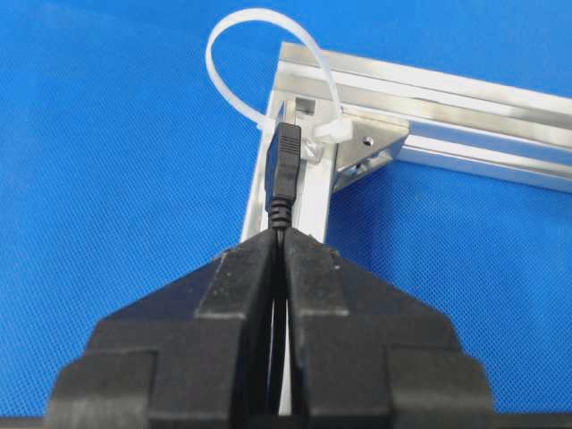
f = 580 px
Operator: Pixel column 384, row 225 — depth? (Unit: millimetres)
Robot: 235 mm
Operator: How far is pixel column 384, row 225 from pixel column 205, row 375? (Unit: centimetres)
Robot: 17.4 cm
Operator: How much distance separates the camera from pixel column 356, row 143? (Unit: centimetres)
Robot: 22.5 cm
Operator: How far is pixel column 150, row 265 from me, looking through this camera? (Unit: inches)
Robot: 8.4 in
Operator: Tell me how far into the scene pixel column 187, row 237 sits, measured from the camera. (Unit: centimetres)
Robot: 22.2 cm
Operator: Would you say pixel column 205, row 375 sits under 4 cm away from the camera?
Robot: no
